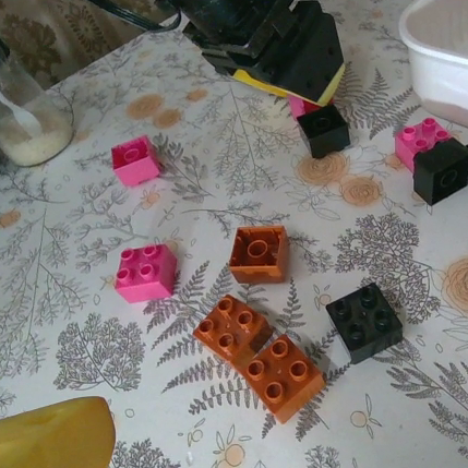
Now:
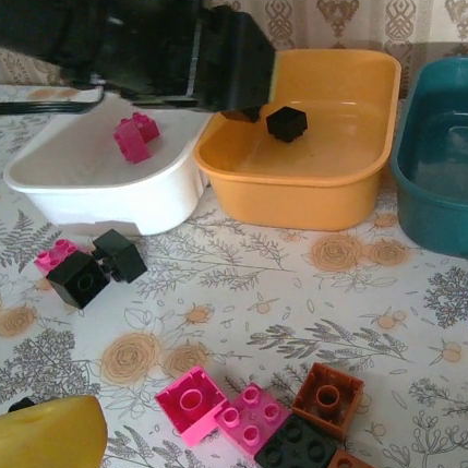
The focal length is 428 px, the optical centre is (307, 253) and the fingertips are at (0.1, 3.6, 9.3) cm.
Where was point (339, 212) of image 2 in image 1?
out of view
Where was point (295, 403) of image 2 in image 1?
out of view
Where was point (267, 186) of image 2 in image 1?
out of view
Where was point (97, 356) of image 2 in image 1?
[441, 267]
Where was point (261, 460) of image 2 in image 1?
out of view
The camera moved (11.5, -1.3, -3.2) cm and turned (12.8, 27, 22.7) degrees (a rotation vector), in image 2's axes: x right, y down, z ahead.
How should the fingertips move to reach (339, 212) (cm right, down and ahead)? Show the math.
Match in image 1: out of view, so can't triangulate
Depth ≈ 34.2 cm
Right of the camera = (x - centre x) * depth / focal length = (339 - 307) * 34.2 / 428 = 2.6 cm
Down from the camera = (y - centre y) * depth / focal length = (212 - 253) * 34.2 / 428 = -3.3 cm
From the fingertips = (right, down, depth) - fingertips = (2.6, -3.3, 34.2) - (0.1, 3.6, 9.3) = (2.5, -6.9, 24.9) cm
Is that point where the fingertips would close? no
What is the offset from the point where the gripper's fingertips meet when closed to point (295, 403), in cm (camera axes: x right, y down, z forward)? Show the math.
Match in image 1: out of view, so can't triangulate
Depth ≈ 23.9 cm
Right of the camera = (x - centre x) * depth / focal length = (295 - 307) * 23.9 / 428 = -0.7 cm
Down from the camera = (y - centre y) * depth / focal length = (403 - 253) * 23.9 / 428 = 8.4 cm
From the fingertips = (right, down, depth) - fingertips = (-0.7, 8.4, 23.9) - (0.1, 3.6, 9.3) = (-0.8, 4.8, 14.6) cm
Is that point where the fingertips would close? no
